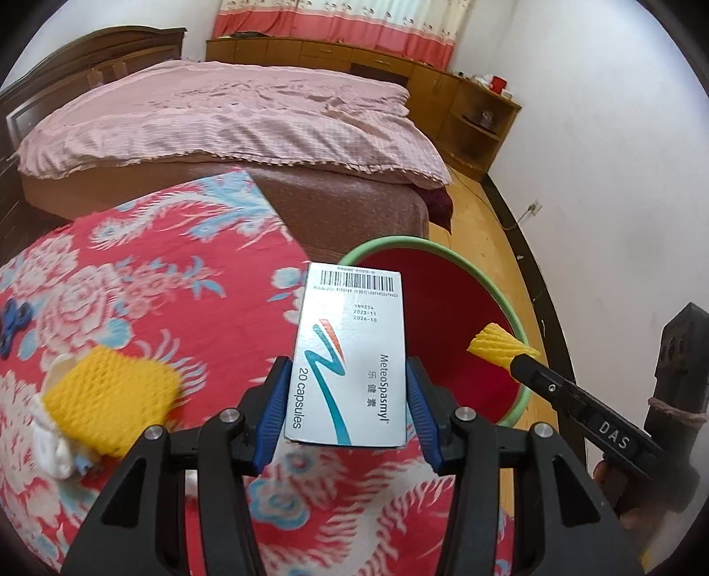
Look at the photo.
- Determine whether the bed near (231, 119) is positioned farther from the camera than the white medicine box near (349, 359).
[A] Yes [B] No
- [A] Yes
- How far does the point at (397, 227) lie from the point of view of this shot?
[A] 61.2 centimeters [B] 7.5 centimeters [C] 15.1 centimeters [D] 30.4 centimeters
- [A] 61.2 centimeters
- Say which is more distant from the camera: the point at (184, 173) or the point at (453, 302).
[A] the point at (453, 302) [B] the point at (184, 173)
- [B] the point at (184, 173)
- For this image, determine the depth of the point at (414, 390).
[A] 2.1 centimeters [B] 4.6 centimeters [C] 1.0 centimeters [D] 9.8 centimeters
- [D] 9.8 centimeters
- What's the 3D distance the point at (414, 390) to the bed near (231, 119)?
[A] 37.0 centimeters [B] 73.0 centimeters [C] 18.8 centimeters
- [B] 73.0 centimeters
